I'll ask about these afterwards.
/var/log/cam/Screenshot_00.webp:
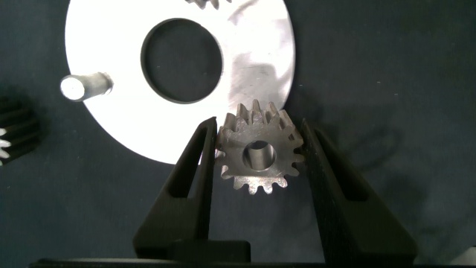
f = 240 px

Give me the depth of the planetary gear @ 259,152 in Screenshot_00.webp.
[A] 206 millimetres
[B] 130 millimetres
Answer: B
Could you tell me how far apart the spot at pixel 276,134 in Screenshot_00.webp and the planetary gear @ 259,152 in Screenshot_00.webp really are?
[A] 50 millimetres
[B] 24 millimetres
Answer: B
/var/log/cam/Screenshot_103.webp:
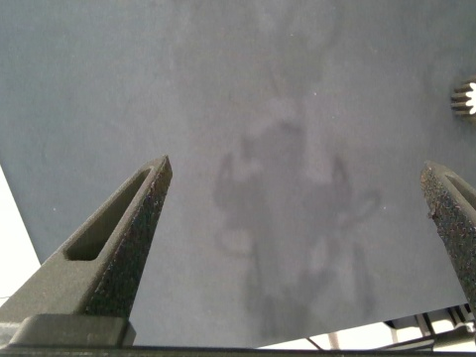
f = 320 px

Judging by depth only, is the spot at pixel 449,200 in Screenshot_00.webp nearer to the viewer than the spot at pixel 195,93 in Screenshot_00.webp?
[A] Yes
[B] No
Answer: B
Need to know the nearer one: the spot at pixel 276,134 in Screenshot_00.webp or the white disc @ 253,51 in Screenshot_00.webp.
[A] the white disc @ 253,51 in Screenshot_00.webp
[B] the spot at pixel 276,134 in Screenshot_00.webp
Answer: B
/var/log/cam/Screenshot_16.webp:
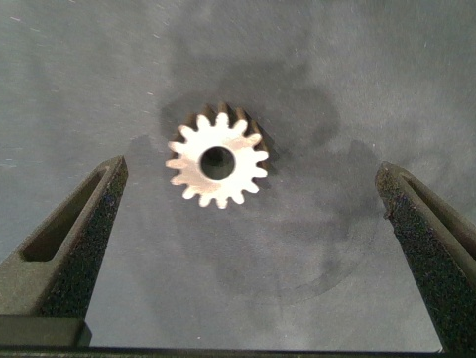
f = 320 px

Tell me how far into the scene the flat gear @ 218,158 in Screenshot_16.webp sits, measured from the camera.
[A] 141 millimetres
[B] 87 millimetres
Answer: A
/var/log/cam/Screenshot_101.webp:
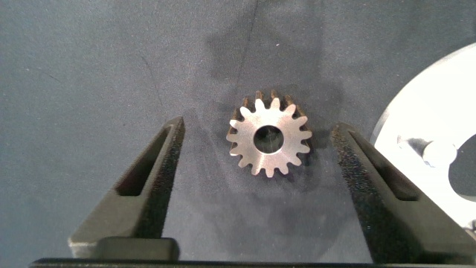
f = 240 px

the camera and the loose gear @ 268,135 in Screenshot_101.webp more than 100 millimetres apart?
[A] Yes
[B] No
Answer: A
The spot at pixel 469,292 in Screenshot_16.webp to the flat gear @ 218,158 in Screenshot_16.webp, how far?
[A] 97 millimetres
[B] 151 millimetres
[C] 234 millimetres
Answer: A
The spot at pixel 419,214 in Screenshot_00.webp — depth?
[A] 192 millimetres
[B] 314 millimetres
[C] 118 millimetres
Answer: A
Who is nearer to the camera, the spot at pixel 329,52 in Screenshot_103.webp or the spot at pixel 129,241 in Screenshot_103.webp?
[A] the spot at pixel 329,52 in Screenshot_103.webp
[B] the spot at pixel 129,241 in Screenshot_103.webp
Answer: B
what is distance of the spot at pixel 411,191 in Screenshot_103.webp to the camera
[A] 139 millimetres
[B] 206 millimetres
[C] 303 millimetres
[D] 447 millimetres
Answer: C
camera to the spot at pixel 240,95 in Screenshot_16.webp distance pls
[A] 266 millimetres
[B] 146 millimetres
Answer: B
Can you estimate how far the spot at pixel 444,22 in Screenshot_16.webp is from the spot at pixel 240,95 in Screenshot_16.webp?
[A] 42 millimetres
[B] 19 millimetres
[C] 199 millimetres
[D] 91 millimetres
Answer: D
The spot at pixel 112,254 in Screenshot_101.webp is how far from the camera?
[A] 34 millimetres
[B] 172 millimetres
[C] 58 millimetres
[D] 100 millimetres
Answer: C
